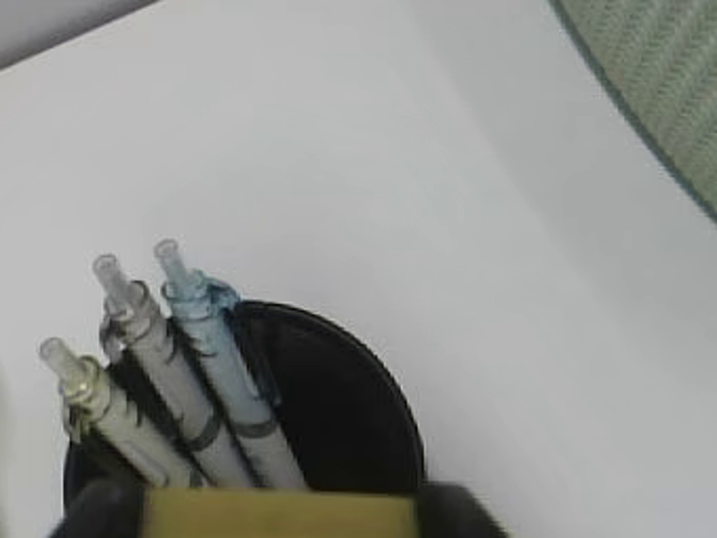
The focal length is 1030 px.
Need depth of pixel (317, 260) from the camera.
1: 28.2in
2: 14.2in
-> 2
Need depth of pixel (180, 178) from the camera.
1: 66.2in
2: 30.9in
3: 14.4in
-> 3
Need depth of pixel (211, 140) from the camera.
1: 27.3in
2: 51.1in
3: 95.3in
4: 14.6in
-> 4
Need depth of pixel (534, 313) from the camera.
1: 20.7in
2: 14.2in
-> 2
